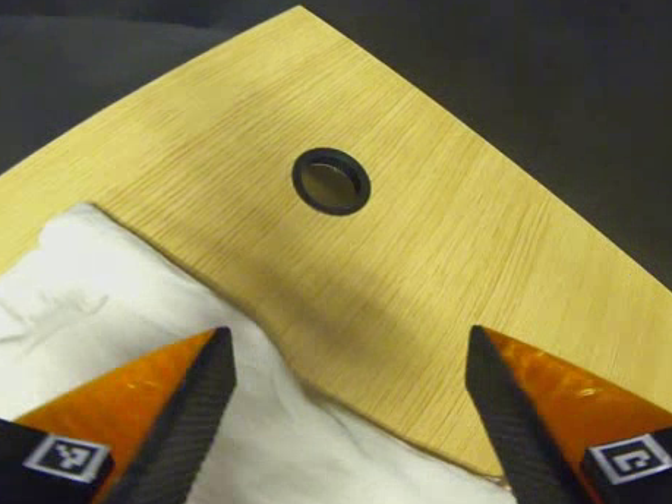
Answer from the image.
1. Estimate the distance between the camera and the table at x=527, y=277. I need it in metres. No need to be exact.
0.38
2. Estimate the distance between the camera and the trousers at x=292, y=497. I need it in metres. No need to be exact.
0.26
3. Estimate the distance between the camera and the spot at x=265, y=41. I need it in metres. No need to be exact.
0.39
